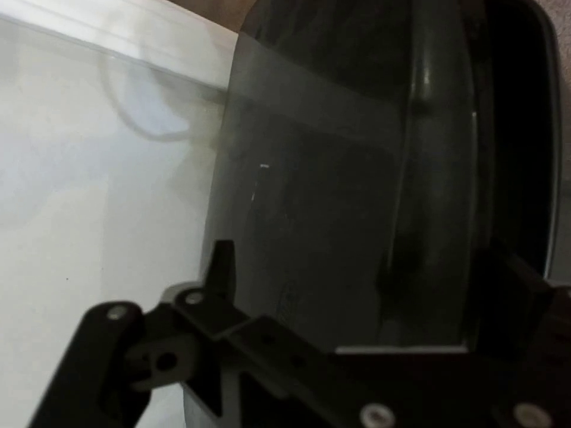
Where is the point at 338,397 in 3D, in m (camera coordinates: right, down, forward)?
(0.009, 0.031, 0.073)

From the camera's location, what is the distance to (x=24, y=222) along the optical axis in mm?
341

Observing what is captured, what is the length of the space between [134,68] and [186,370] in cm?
32.7

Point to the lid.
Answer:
(317,179)

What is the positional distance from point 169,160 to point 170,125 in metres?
0.033

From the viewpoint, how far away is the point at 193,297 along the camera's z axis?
11.4cm

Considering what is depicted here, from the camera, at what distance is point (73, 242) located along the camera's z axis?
36.7 centimetres

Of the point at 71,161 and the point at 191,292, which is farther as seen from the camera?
the point at 71,161

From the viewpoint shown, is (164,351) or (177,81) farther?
(177,81)

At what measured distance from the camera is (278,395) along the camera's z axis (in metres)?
0.081

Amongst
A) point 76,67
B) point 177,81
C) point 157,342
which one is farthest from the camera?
point 177,81

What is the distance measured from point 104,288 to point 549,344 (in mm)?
373

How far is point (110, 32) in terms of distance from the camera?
352mm

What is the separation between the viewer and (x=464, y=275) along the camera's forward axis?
0.458ft

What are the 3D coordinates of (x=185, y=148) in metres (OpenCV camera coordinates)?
(-0.097, -0.063, 0.420)

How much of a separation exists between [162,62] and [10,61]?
0.383 ft

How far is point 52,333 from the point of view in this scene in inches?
14.50

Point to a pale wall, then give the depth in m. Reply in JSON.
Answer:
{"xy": [38, 179], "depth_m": 0.343}

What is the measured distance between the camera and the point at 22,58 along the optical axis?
322mm
